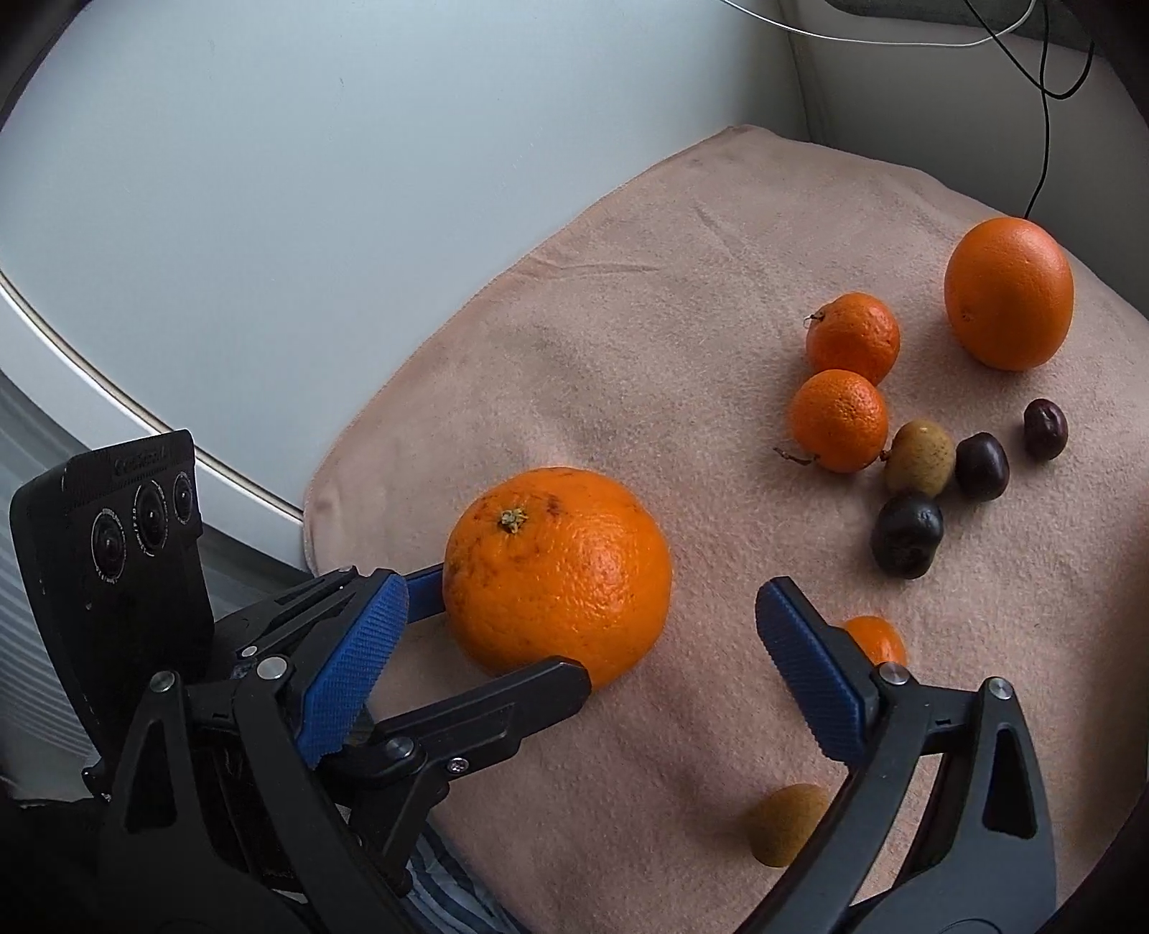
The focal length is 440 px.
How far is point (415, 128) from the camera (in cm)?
18.1
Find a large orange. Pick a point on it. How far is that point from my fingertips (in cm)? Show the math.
Where the fingertips would meet: pixel (581, 575), depth ≈ 12.9 cm
Large orange: pixel (556, 562), depth ≈ 11.0 cm
Ahead = object depth - fingertip depth = 11.0 - 12.9 = -1.9 cm
Right of the fingertips ≈ -0.6 cm
Down from the fingertips ≈ -0.9 cm
Distance = √(ahead² + right² + down²) = √((-1.9)² + (-0.6)² + (-0.9)²) = 2.2 cm
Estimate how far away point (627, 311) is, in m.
0.223
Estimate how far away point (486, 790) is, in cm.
12.8
